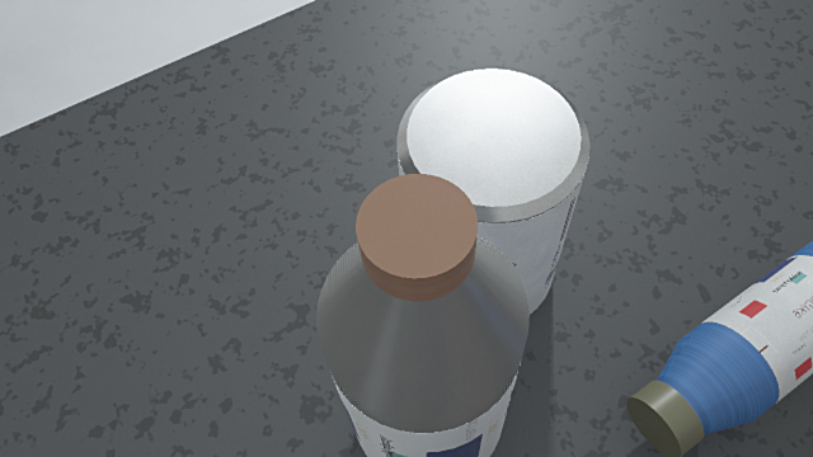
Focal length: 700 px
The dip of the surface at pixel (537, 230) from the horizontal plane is 90°.
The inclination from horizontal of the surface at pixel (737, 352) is 5°.
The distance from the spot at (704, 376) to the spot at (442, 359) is 15 cm.
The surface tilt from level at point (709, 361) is 27°.
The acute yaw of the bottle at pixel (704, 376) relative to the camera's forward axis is 60°.
